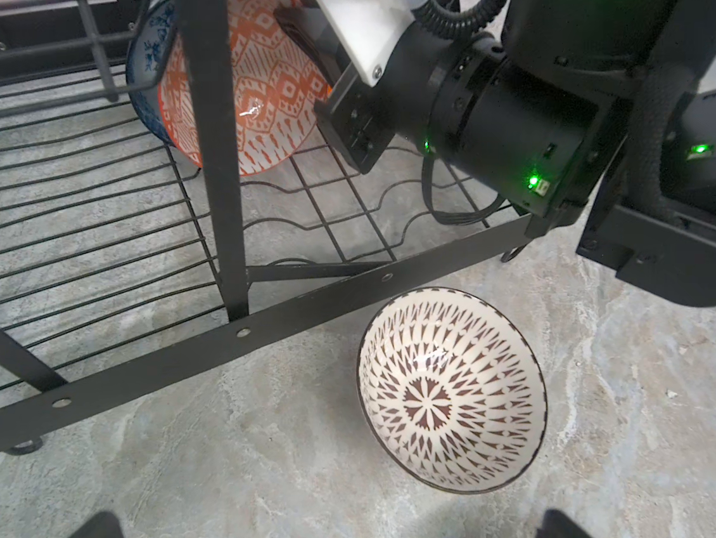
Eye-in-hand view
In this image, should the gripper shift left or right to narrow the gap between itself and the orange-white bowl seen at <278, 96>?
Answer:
left
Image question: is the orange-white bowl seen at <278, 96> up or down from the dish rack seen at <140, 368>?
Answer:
up
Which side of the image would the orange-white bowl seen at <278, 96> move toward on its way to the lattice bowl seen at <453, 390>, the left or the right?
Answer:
right
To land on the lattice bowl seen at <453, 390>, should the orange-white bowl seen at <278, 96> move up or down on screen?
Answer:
down
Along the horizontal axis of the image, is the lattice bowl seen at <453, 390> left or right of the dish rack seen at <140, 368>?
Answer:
right
